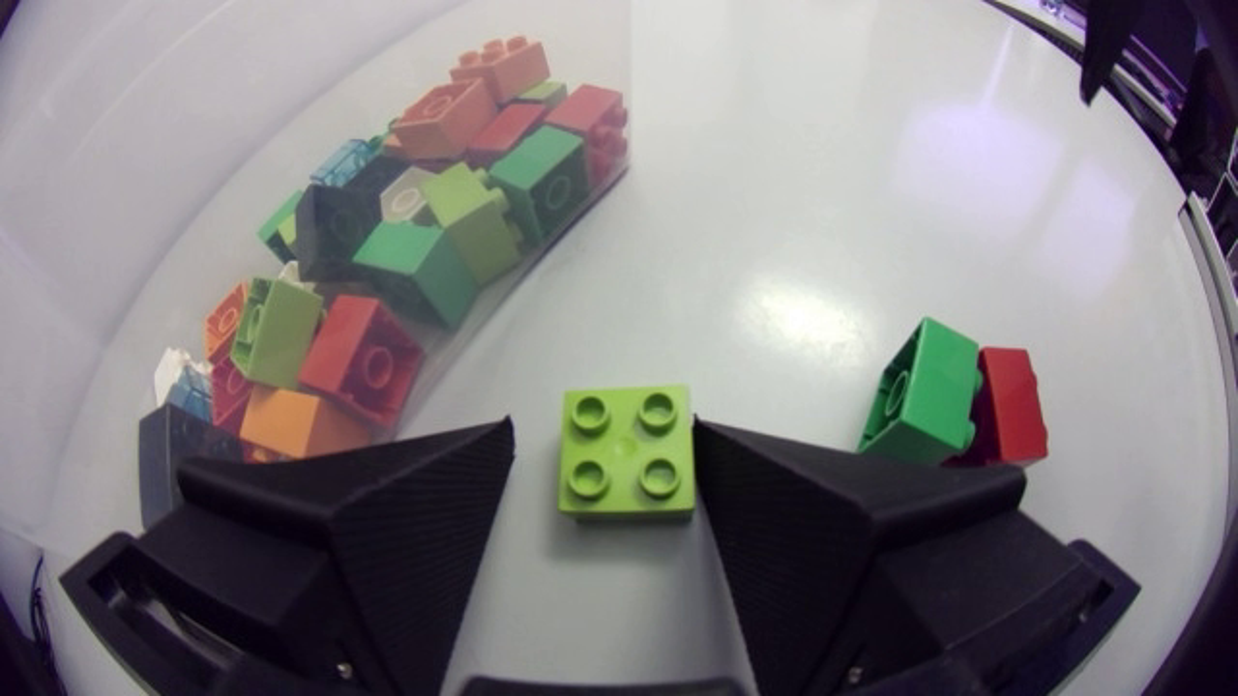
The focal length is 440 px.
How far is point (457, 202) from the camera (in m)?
0.110
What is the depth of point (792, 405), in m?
0.116
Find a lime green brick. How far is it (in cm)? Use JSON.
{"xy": [627, 451], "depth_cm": 9.9}
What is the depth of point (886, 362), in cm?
11.7
